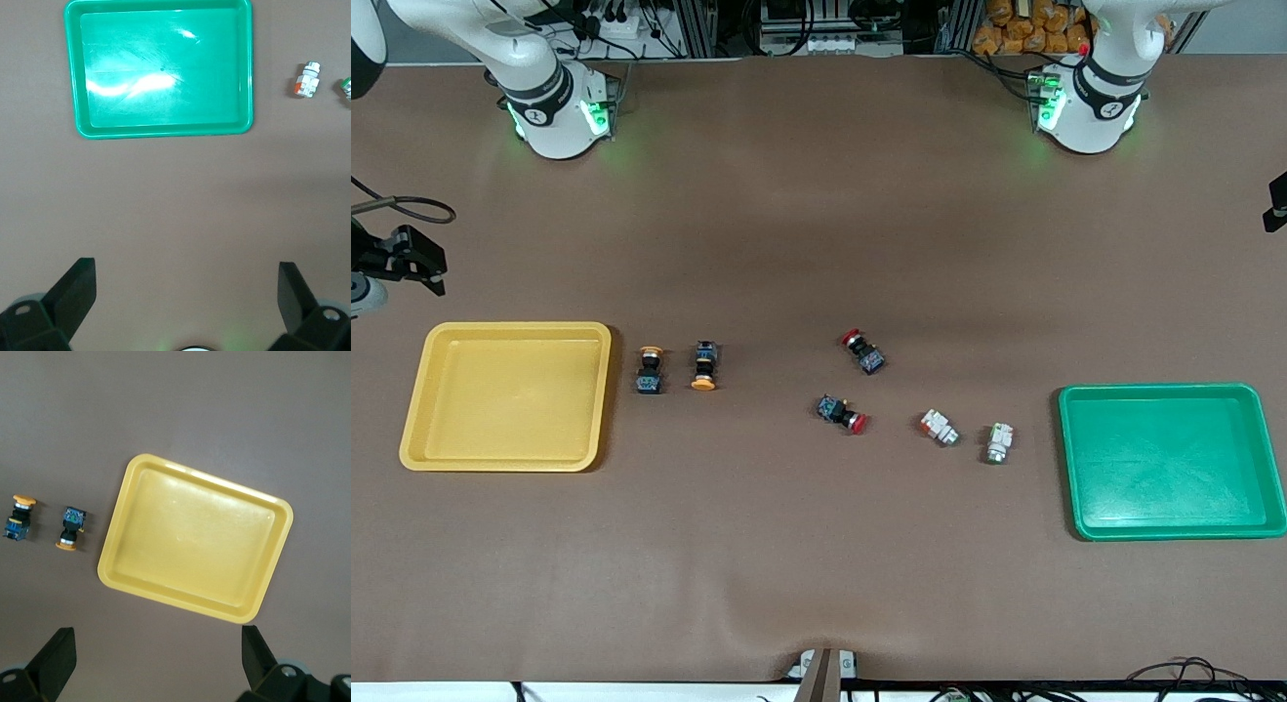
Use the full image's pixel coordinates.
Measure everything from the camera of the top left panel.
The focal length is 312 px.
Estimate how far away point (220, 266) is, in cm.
67.0
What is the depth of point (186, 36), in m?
0.583
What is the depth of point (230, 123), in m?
0.611
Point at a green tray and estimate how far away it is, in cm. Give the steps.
Position in the image: (164, 62)
Endpoints: (70, 69), (253, 62)
Apparent span = sqrt((253 - 70)^2 + (69 - 62)^2) = 183 px
Real span: about 34.0 cm
Distance = focal length * real span / apparent span = 312 * 34.0 / 183 = 58.0 cm
